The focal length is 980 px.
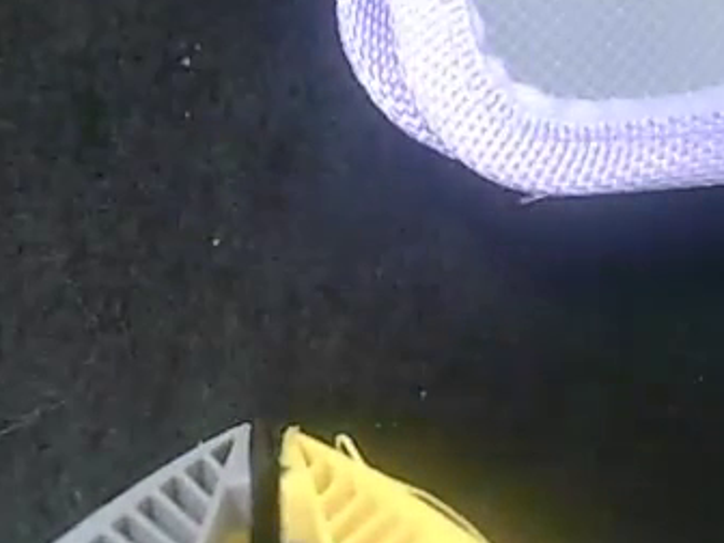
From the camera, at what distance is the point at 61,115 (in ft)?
0.465

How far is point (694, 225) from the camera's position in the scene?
0.142 meters

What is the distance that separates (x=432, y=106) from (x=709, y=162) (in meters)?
0.036

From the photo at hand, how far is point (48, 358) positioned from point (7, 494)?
2.0 centimetres

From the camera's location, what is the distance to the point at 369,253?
14.2 cm

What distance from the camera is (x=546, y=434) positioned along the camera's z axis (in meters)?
0.141

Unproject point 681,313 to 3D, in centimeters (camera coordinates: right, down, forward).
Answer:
(4.6, 0.6, 14.2)

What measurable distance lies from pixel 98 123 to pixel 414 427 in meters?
0.063

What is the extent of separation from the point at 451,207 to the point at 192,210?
0.037 metres

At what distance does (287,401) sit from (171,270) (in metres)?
0.025

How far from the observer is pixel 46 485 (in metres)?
0.138

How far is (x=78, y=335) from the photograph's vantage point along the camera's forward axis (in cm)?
14.0

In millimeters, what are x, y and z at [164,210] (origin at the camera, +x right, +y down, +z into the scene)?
(-28, -9, 141)

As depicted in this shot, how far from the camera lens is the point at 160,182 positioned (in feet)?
0.465

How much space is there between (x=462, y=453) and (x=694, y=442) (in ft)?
0.111

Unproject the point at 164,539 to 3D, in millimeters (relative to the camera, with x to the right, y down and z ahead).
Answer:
(-21, 28, 104)

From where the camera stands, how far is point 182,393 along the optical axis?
0.458 ft

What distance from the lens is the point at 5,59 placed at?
14.2 centimetres
